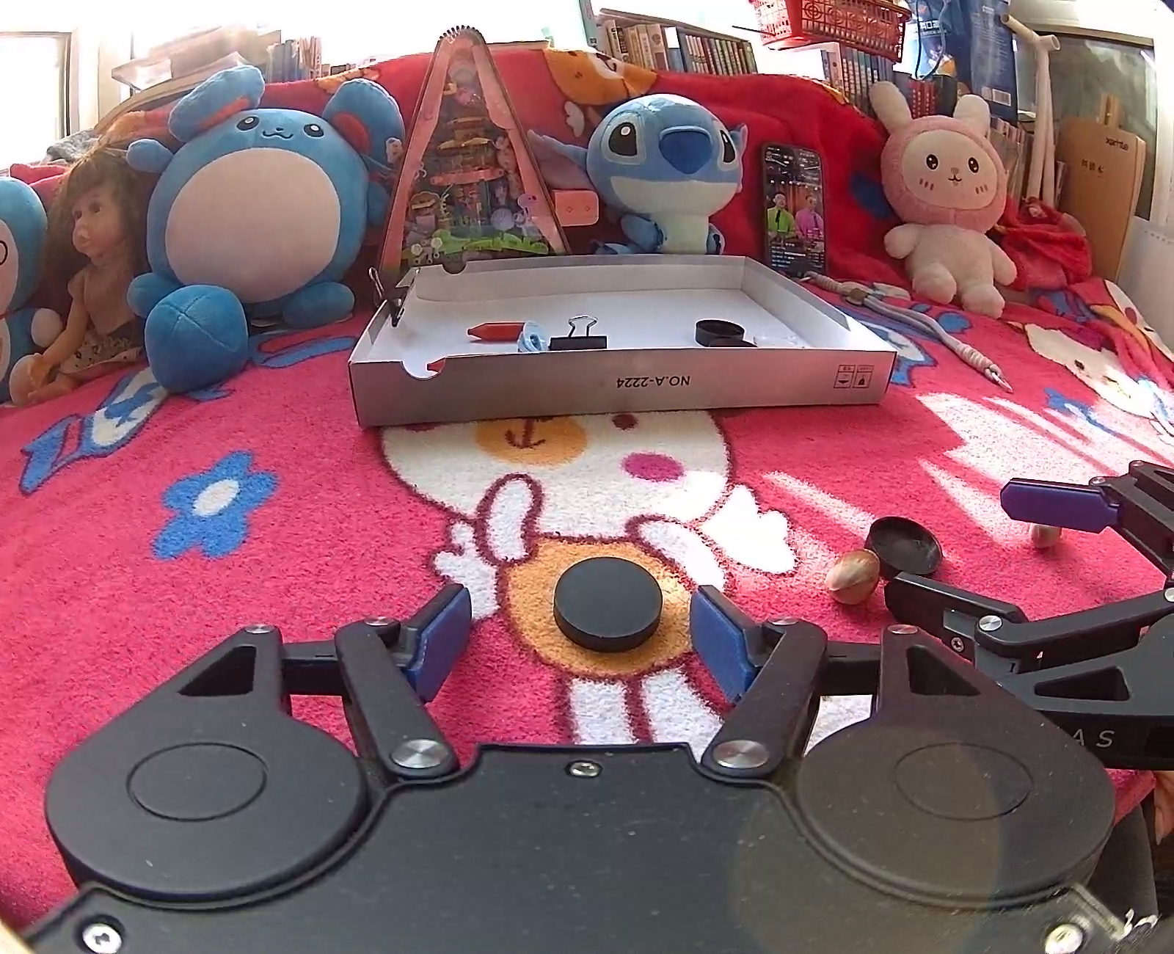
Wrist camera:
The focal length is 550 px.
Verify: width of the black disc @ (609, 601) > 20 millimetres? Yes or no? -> yes
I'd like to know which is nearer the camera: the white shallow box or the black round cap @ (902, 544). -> the black round cap
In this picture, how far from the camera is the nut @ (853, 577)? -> 163 millimetres
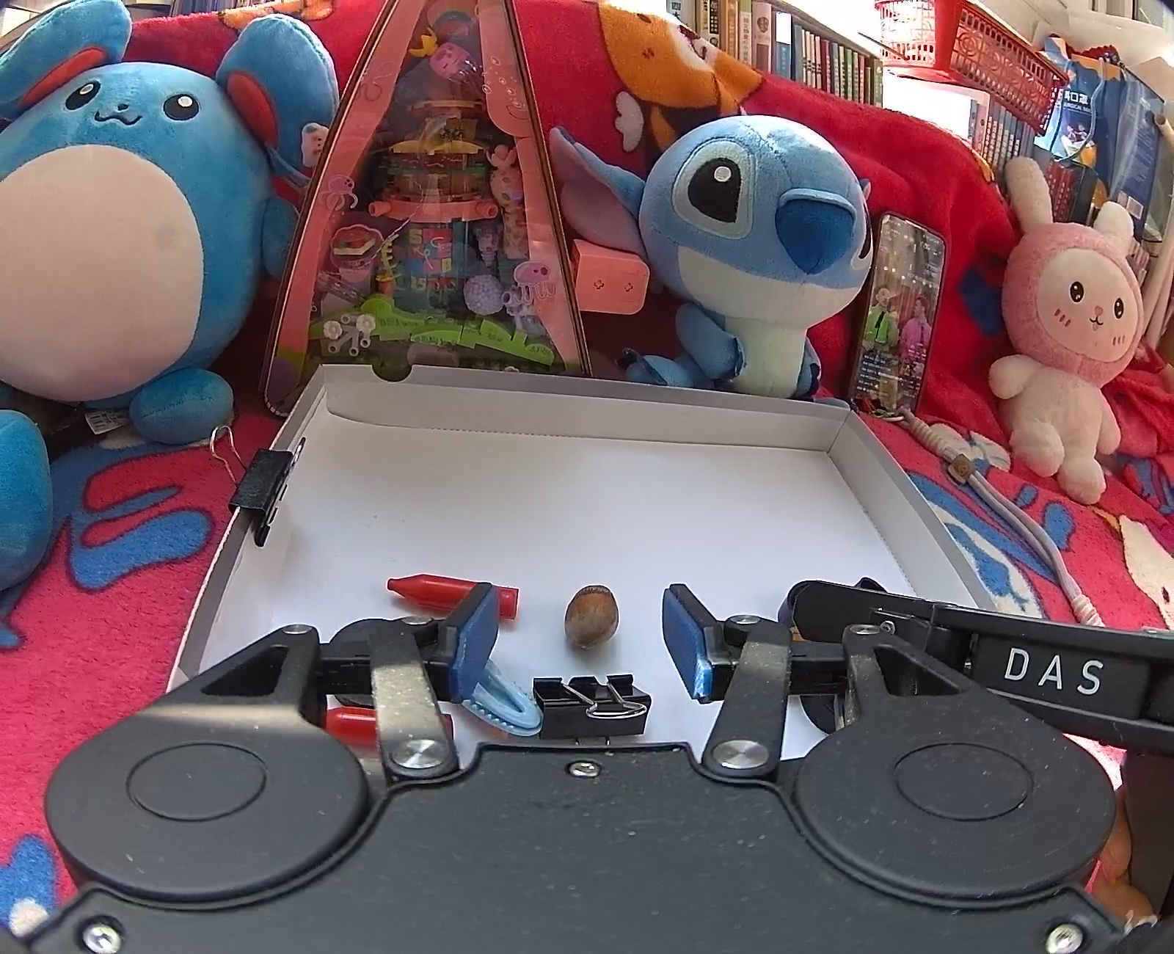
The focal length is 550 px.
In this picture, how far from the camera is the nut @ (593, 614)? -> 175 millimetres
